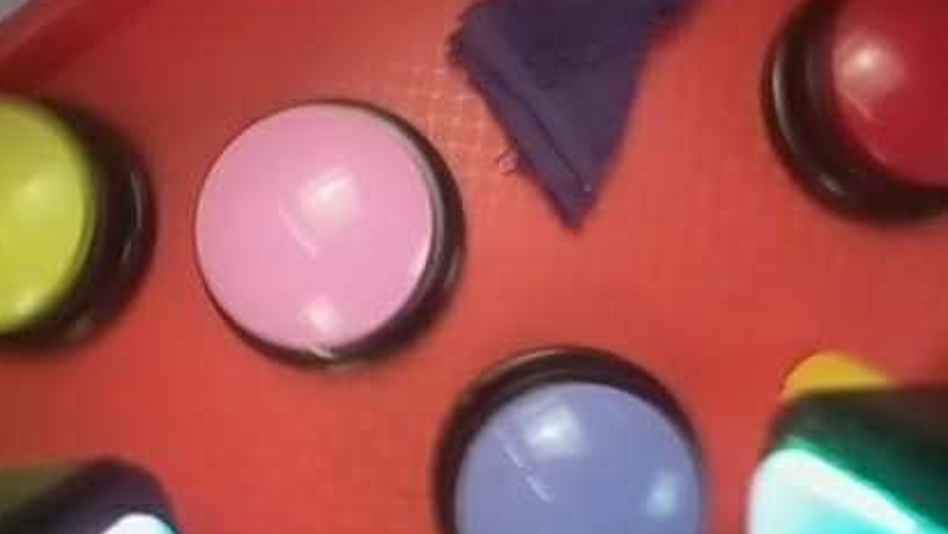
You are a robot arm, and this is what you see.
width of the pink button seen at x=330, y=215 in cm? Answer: 8.2 centimeters.
